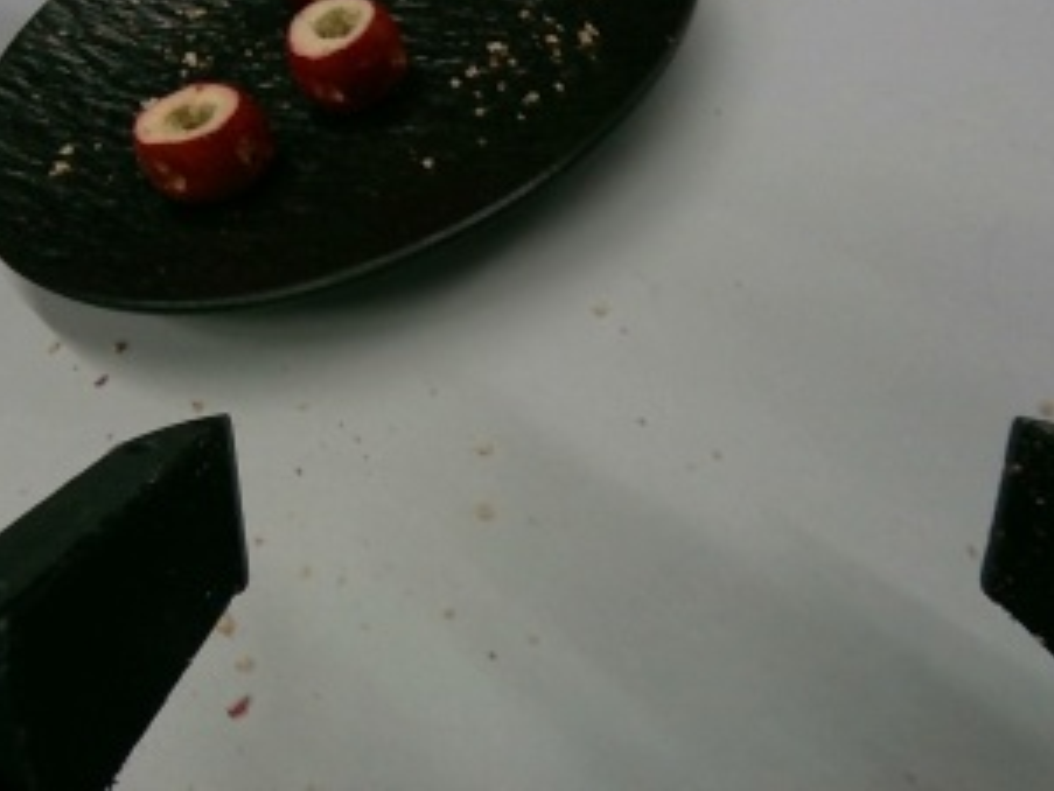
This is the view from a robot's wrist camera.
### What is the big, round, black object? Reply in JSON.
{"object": "plate"}

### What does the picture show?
Two dark gripper fingers reach over a white surface scattered with crumbs, near a round black plate holding two hollowed red pieces of food.

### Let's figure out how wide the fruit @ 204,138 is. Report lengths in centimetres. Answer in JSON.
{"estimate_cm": 3}

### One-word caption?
Crumbs

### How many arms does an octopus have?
An octopus has eight arms.

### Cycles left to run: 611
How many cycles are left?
There are 611 cycles left to run.

